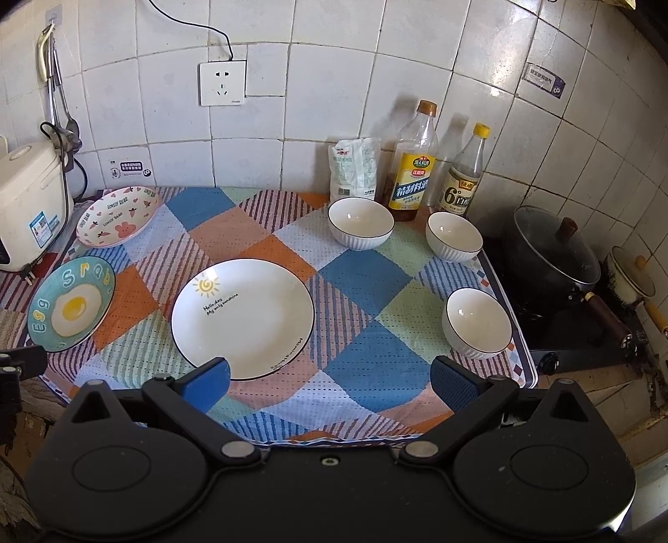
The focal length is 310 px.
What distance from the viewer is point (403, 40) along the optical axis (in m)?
0.394

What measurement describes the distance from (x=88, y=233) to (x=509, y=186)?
95.4cm

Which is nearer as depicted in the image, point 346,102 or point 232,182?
point 346,102

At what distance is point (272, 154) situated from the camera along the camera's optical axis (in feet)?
1.874

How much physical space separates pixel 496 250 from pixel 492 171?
0.191 m

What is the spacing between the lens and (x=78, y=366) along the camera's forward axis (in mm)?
332

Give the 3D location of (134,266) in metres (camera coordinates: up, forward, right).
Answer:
(0.034, 0.457, -0.341)

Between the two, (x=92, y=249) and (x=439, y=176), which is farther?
(x=439, y=176)

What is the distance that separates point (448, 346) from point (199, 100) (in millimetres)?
613

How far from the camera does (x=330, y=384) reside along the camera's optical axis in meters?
0.379

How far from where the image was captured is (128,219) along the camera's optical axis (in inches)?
20.53

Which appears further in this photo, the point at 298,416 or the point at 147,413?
the point at 298,416

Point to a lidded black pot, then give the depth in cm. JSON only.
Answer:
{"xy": [550, 255], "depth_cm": 48.8}

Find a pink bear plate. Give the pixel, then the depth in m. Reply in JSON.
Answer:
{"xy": [117, 216], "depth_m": 0.521}

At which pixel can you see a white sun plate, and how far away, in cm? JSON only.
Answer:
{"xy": [242, 318], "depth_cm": 41.5}

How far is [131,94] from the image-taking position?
42.0 centimetres

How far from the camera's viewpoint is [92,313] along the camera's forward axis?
381 mm

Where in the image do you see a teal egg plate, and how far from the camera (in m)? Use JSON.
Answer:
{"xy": [71, 303], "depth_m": 0.385}

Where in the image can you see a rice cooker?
(28, 204)

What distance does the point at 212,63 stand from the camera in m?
0.407

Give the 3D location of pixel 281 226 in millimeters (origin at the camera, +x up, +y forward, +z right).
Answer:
(110, 558, -89)

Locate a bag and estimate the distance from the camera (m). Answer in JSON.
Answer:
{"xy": [352, 170], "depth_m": 0.559}

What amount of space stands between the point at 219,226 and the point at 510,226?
23.43 inches
